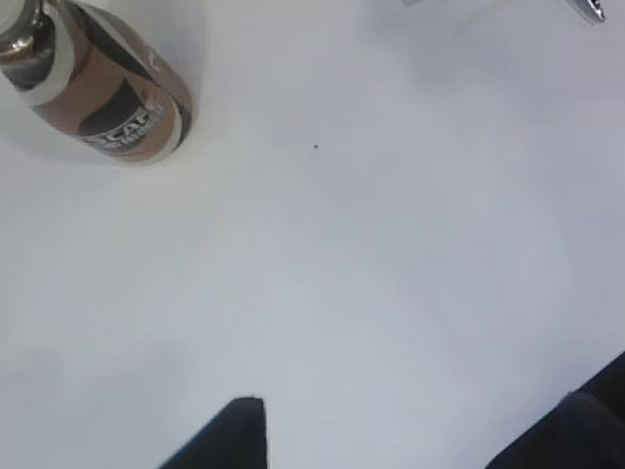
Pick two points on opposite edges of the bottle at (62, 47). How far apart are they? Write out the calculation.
Real size ≈ 4.7 cm
Endpoints: (26, 102), (91, 5)
Apparent size = sqrt((91 - 26)^2 + (102 - 5)^2) = 117 px
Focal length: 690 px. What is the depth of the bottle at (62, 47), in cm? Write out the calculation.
Distance = focal length * real size / apparent size = 690 * 4.7 / 117 = 27.7 cm
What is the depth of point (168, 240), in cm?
38.4
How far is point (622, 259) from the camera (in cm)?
38.1
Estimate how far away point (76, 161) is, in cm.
38.8
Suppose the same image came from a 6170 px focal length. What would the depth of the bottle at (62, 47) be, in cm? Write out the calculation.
Distance = focal length * real size / apparent size = 6170 * 4.7 / 117 = 247.9 cm
